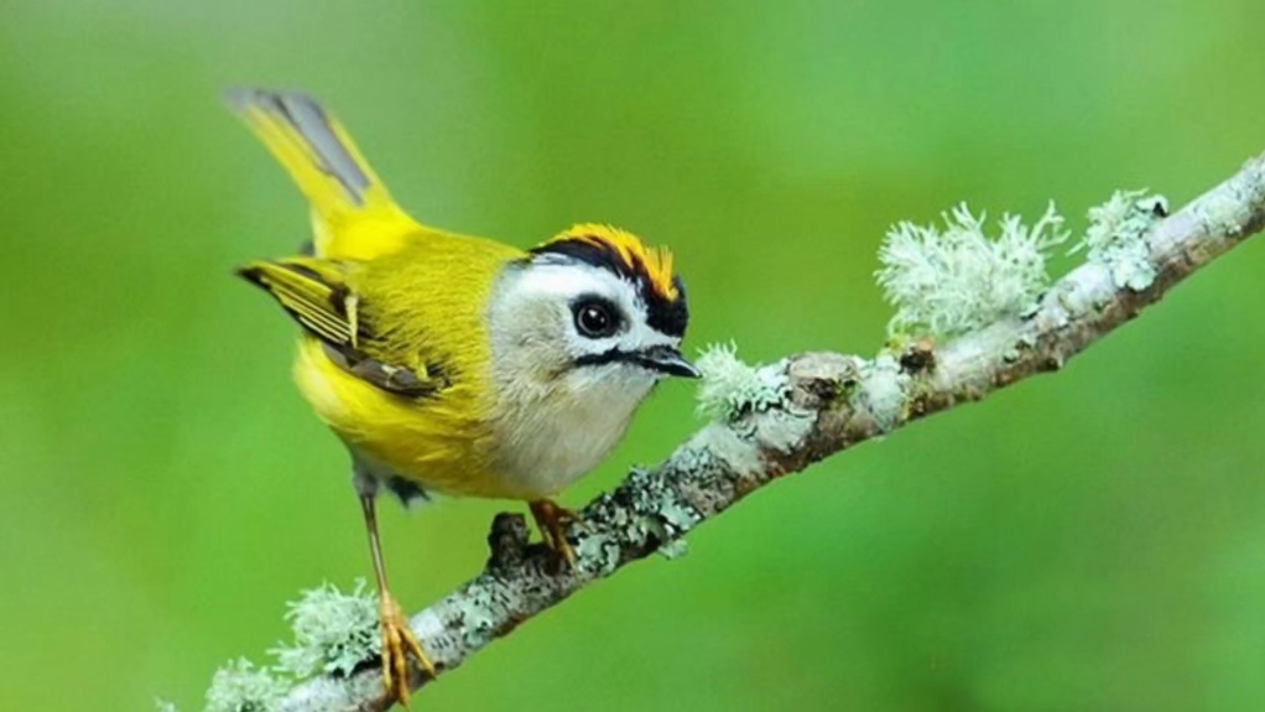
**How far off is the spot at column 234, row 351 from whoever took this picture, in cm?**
46.4 centimetres.

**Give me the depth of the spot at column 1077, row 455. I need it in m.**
0.398 metres.

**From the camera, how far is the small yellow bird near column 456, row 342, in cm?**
36.5 centimetres.

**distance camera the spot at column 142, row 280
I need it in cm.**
47.4 centimetres.

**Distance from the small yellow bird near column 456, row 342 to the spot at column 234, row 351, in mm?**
110 millimetres.

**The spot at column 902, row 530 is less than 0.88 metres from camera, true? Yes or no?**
Yes.

